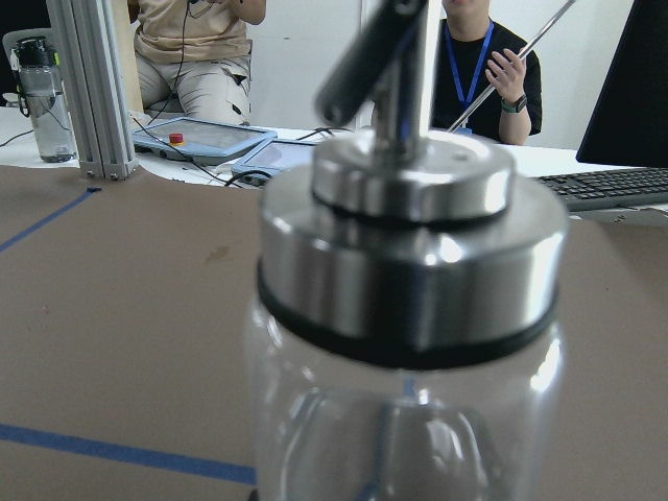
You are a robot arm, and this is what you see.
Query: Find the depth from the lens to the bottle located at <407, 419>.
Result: 24.4 cm.
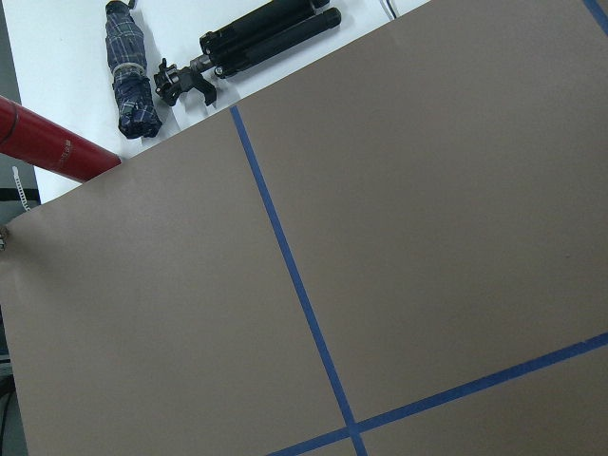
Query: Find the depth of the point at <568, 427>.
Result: 39.9 cm.
